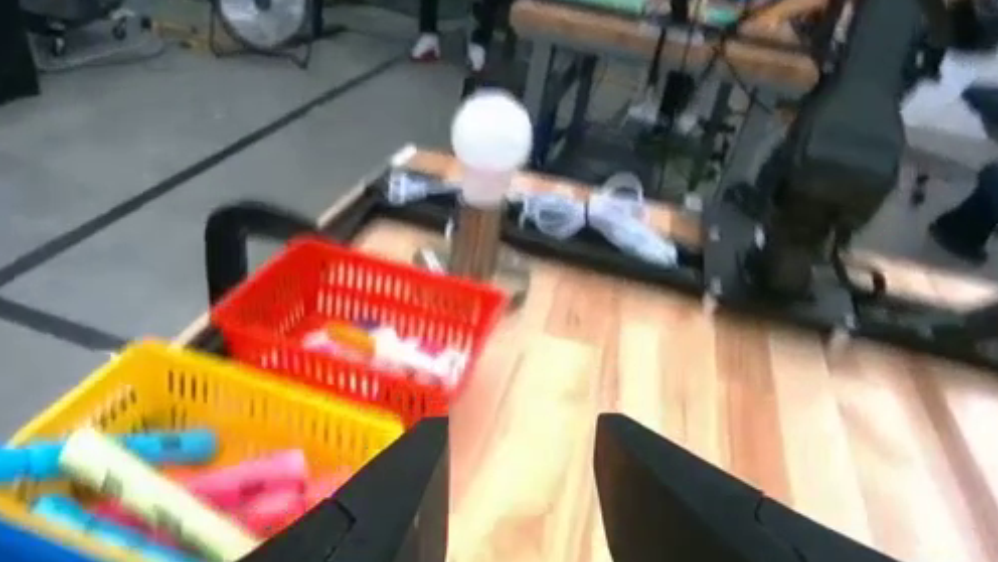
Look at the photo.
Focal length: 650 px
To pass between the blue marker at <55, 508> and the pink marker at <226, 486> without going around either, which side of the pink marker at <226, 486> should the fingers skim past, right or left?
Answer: left
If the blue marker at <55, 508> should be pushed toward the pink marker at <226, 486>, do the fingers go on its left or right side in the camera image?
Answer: left
